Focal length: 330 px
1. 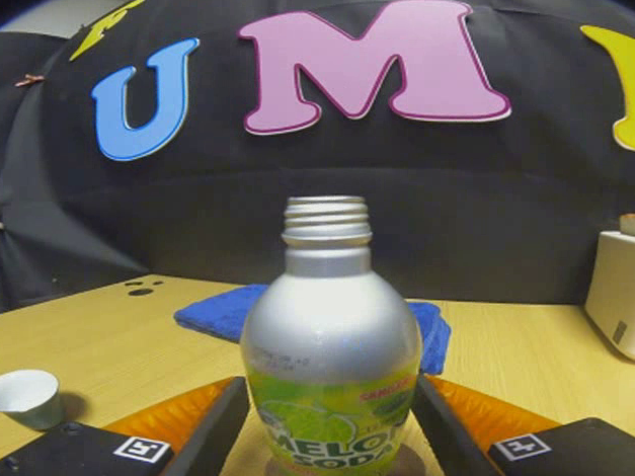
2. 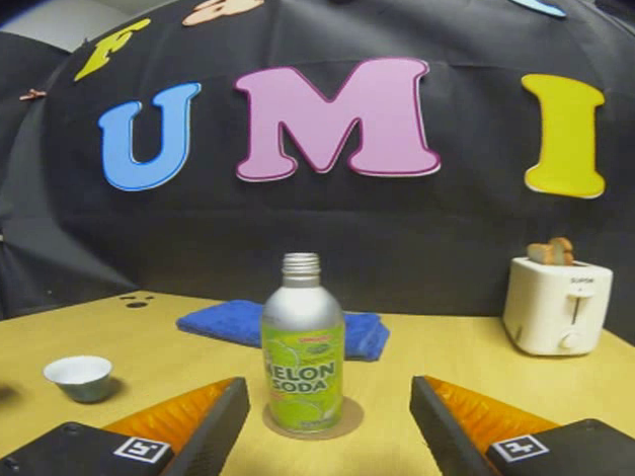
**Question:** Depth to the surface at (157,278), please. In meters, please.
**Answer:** The photo places the surface at (157,278) at a depth of 0.753 m.

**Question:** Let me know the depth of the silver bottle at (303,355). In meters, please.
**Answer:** By my estimate, the silver bottle at (303,355) is 0.246 m from the camera.

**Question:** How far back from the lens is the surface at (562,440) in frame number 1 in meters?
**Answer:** The estimated depth of the surface at (562,440) in frame number 1 from the camera is 0.059 m.

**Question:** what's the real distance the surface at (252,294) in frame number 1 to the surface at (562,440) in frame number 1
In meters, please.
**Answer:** In the real scene, the surface at (252,294) in frame number 1 and the surface at (562,440) in frame number 1 are separated by 0.523 m, point to point.

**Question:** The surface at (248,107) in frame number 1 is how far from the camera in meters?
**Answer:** The camera sees the surface at (248,107) in frame number 1 at a depth of 0.480 m.

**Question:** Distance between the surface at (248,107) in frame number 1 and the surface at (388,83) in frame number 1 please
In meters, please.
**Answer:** Straight-line distance, the surface at (248,107) in frame number 1 to the surface at (388,83) in frame number 1: 0.227 m.

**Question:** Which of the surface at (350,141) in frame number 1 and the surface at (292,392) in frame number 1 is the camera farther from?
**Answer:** When the surface at (350,141) in frame number 1 and the surface at (292,392) in frame number 1 are compared by camera distance, the farther is the surface at (350,141) in frame number 1.

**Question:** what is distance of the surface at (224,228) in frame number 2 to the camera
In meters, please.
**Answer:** Looking through the camera, the surface at (224,228) in frame number 2 is about 0.670 m away.

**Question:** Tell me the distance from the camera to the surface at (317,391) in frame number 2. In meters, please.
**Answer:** Measured from the camera, the surface at (317,391) in frame number 2 is 0.250 m away.

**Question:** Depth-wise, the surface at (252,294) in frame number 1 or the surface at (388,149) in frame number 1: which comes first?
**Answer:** Between the surface at (252,294) in frame number 1 and the surface at (388,149) in frame number 1, the one closer to the camera is the surface at (388,149) in frame number 1.

